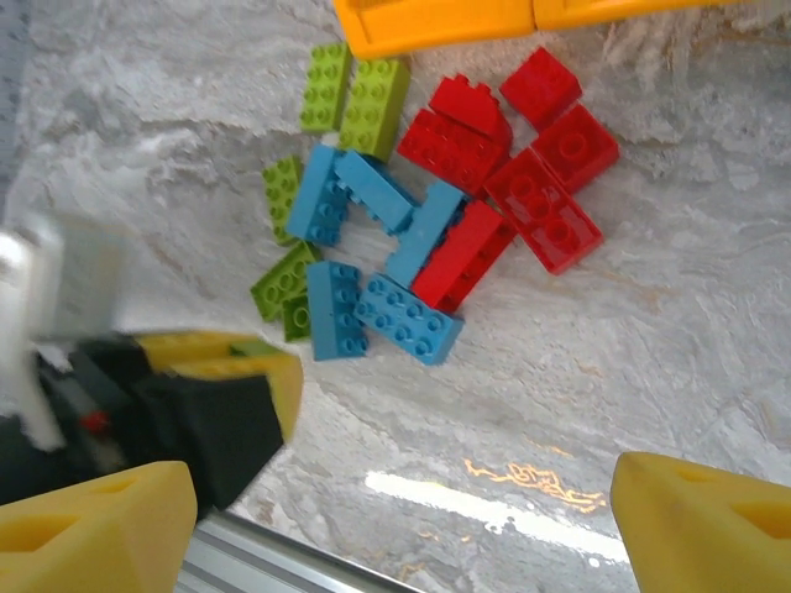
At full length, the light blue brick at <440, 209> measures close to 6.3 cm.
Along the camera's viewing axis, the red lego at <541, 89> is 26.2 cm out.
